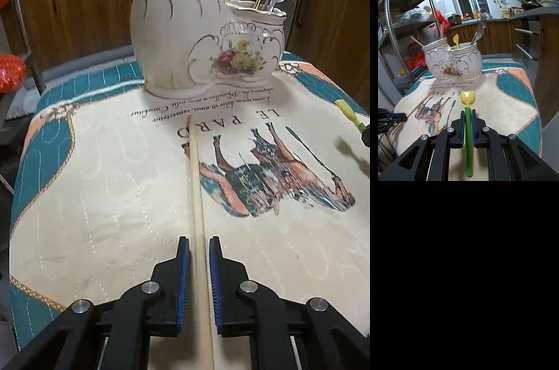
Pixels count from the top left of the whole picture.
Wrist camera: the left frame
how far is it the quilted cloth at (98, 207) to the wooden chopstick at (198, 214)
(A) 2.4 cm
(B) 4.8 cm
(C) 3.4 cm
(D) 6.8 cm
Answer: D
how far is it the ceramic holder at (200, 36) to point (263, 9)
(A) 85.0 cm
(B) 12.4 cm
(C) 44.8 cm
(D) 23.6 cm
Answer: B
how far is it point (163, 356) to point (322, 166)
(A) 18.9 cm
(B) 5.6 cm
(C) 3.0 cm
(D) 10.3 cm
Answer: A
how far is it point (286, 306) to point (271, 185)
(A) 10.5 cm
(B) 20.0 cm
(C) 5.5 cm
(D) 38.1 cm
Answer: A
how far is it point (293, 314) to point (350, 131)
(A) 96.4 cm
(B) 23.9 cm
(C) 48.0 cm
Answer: B
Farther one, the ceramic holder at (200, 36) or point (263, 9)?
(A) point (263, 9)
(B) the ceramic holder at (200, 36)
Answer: A
